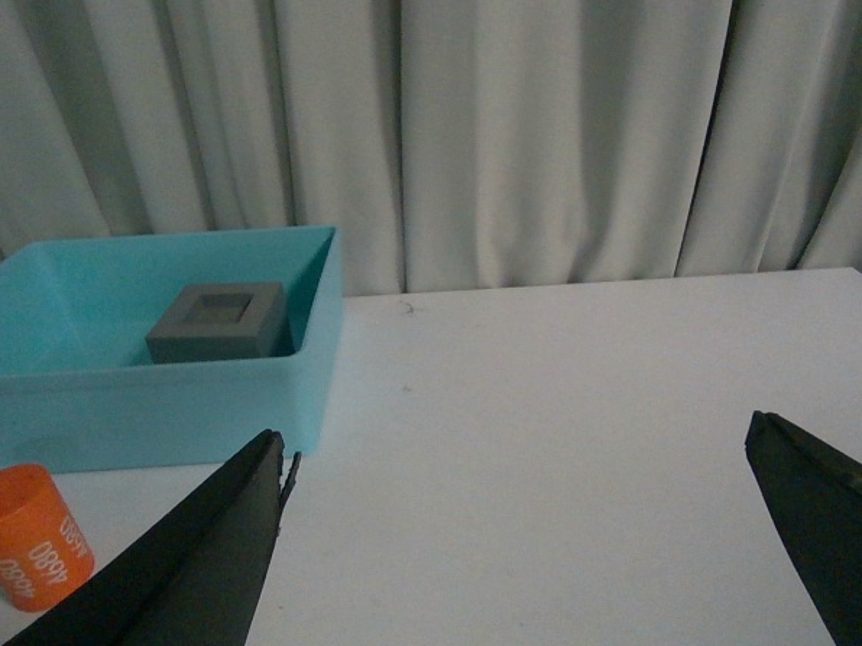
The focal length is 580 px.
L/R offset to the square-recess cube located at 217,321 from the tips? left: 20.1 cm
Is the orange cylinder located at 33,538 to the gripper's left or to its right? left
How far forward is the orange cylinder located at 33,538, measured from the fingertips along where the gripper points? 14.1 cm
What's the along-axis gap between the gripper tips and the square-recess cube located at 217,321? 33.4 cm
